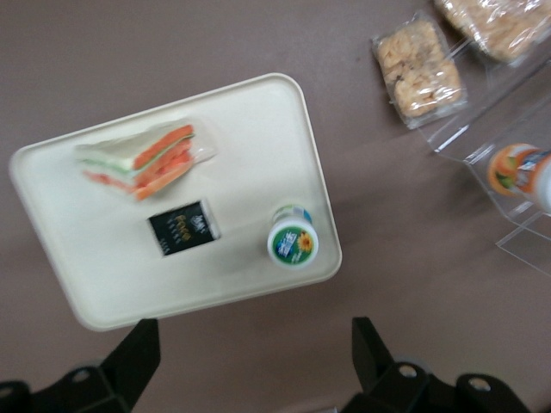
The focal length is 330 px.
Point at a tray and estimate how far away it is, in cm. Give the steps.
Pixel: (87, 285)
Endpoints: (44, 249), (321, 170)
Size in pixels = √((321 − 44)² + (249 − 170)²) = 288 px
True size ≈ 39.3 cm
Distance from the camera = focal length × true size / size in pixels = 330 × 39.3 / 288 = 45.0 cm
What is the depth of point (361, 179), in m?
0.42
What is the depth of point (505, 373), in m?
0.48
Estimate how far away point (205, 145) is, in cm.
41.1
